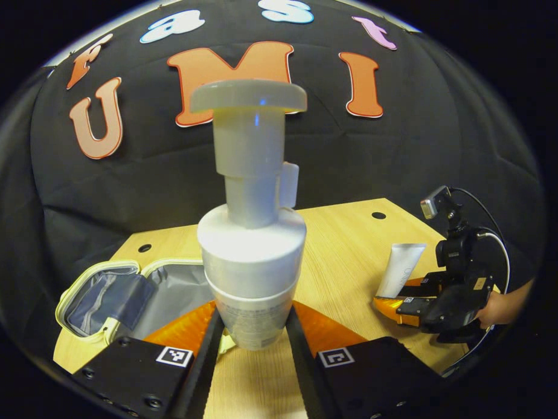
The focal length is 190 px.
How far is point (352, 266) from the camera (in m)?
0.43
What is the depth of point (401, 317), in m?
0.18
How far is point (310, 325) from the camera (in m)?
0.10
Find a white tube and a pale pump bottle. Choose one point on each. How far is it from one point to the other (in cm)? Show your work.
White tube: pixel (404, 251), depth ~ 21.5 cm
Pale pump bottle: pixel (252, 230), depth ~ 7.9 cm
Gap across the image ~ 22.5 cm
Depth gap = 21.5 - 7.9 = 13.6 cm
Straight-line distance = sqrt(gap across the image**2 + depth gap**2) = sqrt(22.5**2 + 13.6**2) = 26.3 cm
